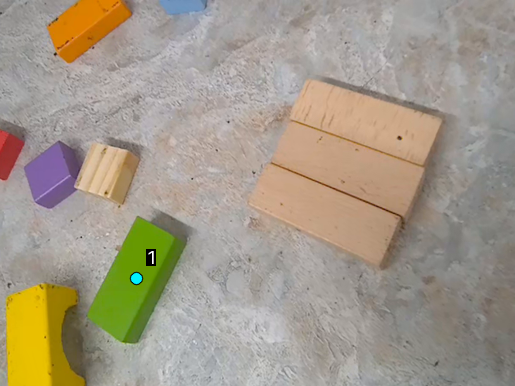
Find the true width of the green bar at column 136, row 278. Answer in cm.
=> Around 3.2 cm
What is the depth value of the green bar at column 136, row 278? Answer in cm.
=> Around 26.3 cm
